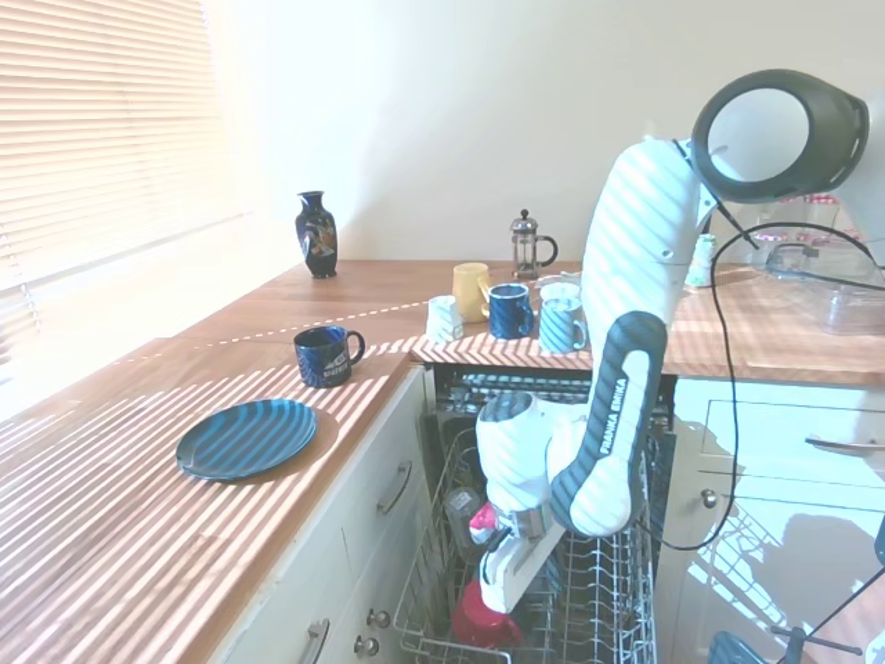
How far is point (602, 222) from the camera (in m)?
0.549
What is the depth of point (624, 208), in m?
0.528
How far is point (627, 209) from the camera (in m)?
0.526
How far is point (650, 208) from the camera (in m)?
0.516
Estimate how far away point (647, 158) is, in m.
0.515
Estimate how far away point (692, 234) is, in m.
0.532
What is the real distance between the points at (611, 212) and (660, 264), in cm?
6.9
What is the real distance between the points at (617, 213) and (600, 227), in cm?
2.3
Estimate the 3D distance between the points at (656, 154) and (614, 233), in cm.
8.0
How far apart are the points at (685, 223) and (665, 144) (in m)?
0.077
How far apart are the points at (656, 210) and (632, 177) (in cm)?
3.9
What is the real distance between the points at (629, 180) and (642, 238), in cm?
5.6
